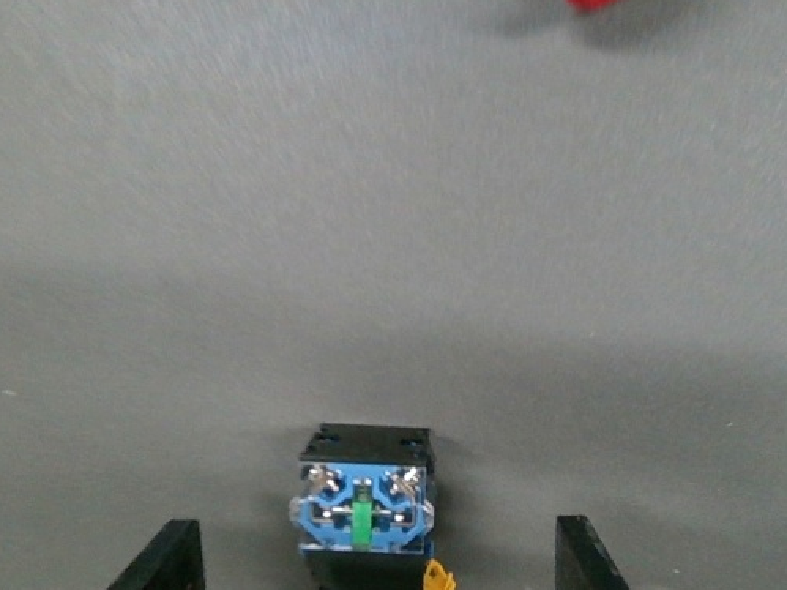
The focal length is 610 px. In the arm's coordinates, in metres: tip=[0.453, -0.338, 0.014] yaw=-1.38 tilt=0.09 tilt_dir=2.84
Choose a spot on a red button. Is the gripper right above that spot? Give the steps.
Red button: at (363, 533)
Spot straight below the gripper: (381, 558)
Offset right in the picture ≈ -0.004 m
Offset up in the picture ≈ 0.010 m
Picture right, in the arm's axes = (cos(yaw), sin(yaw)) = (cos(-1.38), sin(-1.38)) = (0.190, -0.982)
Picture up, in the arm's axes = (-sin(yaw), cos(yaw)) = (0.982, 0.190)
Move = offset right × picture right + offset up × picture up = -0.004 × (0.190, -0.982) + 0.010 × (0.982, 0.190) = (0.009, 0.006) m
Target = tip + move = (0.453, -0.338) + (0.009, 0.006) = (0.462, -0.332) m
Distance to move = √(0.009² + 0.006²) = 0.011 m
Lined up (within 0.02 m)? 0.011 < 0.02, so yes
